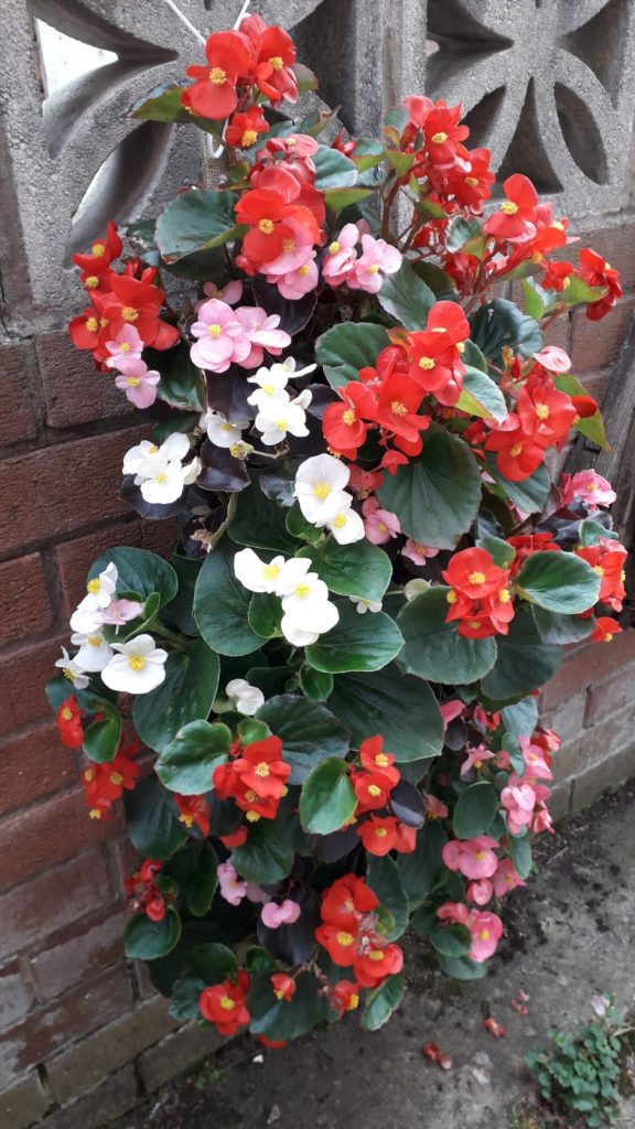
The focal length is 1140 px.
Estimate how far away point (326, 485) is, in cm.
80.6
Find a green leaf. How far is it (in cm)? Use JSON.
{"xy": [436, 491], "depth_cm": 83.6}
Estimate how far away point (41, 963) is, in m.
1.171
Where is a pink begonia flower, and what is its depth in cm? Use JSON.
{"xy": [218, 337], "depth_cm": 79.4}
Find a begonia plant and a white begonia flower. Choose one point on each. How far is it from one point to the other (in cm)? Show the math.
Begonia plant: pixel (334, 546), depth ≈ 84.1 cm
White begonia flower: pixel (321, 487), depth ≈ 80.5 cm
Offset in the image plane ≈ 4.1 cm
Depth offset = 84.1 − 80.5 = 3.6 cm
Straight-line distance = √(offset in the image plane² + depth offset²) = √(4.1² + 3.6²) = 5.5 cm
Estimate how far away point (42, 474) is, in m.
0.992
